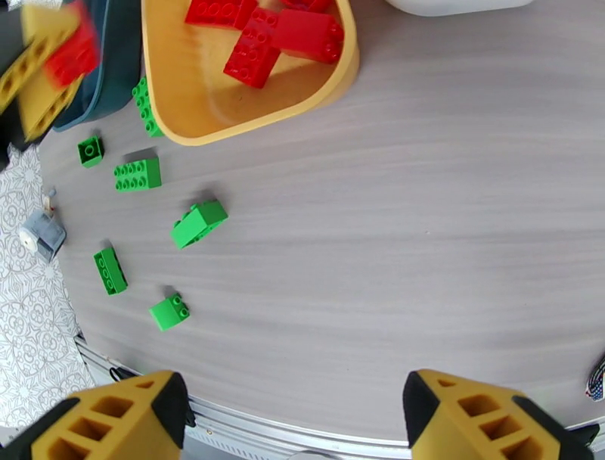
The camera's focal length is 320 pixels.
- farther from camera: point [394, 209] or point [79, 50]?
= point [394, 209]
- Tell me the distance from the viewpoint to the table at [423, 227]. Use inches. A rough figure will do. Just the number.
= 9
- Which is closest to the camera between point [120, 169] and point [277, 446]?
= point [120, 169]
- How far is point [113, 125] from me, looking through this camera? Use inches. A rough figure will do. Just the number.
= 13
